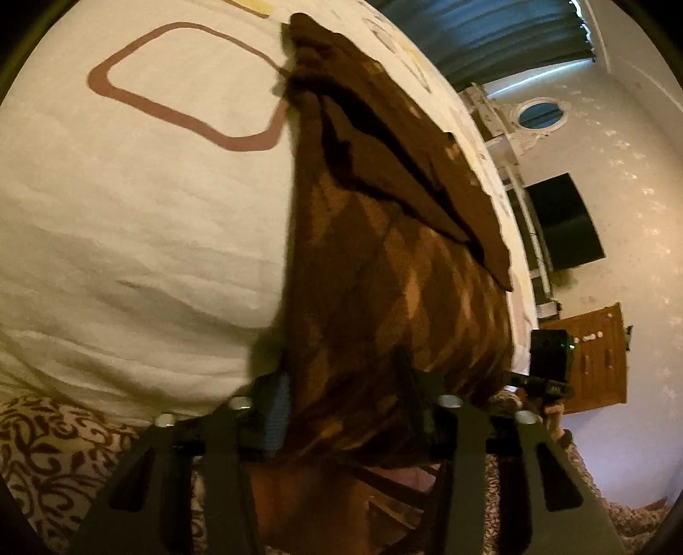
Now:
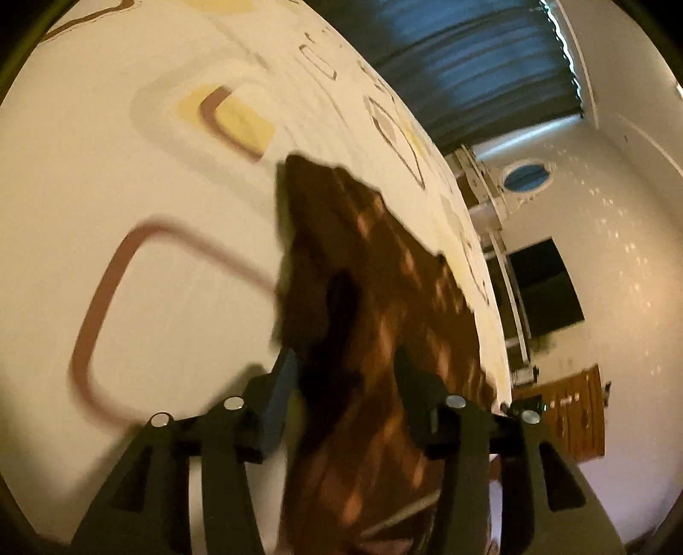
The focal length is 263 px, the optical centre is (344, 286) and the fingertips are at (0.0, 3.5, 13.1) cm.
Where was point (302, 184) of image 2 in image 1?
[304, 29]
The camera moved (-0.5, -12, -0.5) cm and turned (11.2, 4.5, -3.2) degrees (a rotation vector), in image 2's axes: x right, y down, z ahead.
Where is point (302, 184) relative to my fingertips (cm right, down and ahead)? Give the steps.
Same point in image 1: (304, 29)
Lens distortion: too large to triangulate
Depth: about 18.6 cm
Right of the camera: about -3.2 cm
Down from the camera: about -7.7 cm
From the fingertips = (right, down, depth) - fingertips = (-3.2, -7.7, 18.6) - (0.0, 3.5, 13.1) = (-3.2, -11.2, 5.5) cm
Is that point where the fingertips would close? no
